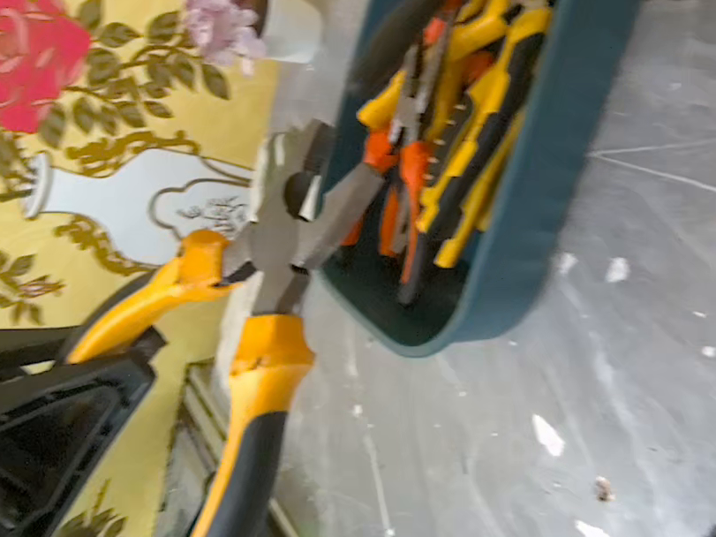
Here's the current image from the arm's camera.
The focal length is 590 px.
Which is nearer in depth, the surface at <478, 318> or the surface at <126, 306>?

surface at <126, 306>

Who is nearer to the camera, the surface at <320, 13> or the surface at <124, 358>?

surface at <124, 358>

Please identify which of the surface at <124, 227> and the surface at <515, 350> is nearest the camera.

surface at <515, 350>

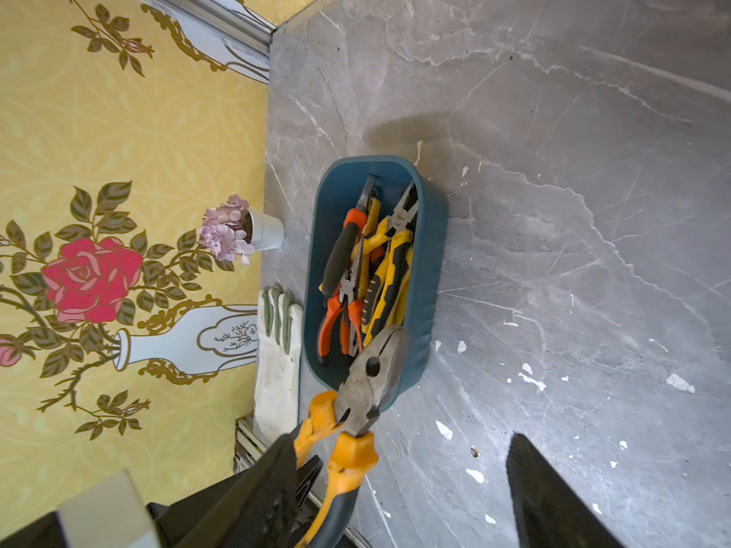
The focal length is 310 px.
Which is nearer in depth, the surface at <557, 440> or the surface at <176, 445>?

surface at <557, 440>

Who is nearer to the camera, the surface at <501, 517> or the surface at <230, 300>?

surface at <501, 517>

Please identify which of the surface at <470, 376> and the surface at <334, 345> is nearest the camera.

surface at <470, 376>

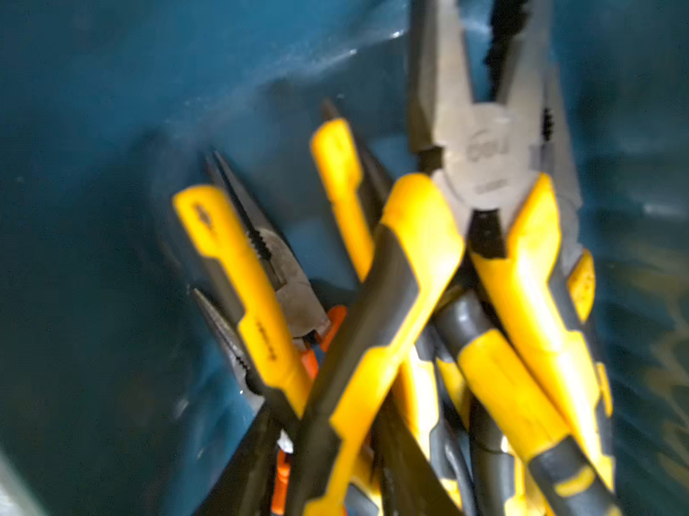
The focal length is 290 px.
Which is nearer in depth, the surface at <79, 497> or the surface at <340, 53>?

surface at <79, 497>

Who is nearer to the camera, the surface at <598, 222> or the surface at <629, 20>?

surface at <629, 20>

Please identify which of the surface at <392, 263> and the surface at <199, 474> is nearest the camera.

surface at <392, 263>

